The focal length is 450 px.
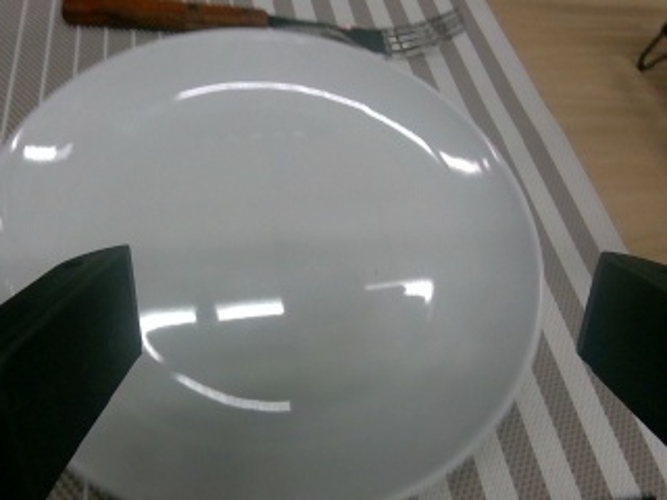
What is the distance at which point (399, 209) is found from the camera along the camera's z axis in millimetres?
196

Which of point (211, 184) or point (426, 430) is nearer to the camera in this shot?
point (426, 430)

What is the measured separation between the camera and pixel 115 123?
18.6 centimetres

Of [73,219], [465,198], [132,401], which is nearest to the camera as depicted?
[132,401]

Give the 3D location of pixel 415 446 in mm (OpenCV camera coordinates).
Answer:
(25, 60, 139)

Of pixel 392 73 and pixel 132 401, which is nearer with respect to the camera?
pixel 132 401

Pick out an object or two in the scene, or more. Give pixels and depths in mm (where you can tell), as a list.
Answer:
- plate [272,188]: 192 mm
- wooden-handled fork [219,17]

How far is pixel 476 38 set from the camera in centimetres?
27.1

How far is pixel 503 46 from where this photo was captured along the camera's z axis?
272 millimetres

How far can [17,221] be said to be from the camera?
6.03 inches

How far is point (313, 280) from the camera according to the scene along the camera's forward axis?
175 millimetres

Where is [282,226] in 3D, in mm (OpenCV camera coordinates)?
(-21, -10, 184)

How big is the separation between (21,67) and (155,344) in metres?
0.151

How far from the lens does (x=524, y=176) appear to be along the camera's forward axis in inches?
8.76

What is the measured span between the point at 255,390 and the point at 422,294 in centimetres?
7.3

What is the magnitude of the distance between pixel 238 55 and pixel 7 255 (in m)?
0.129

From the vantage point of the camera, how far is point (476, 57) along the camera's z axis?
0.860 ft

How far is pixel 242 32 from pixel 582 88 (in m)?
0.196
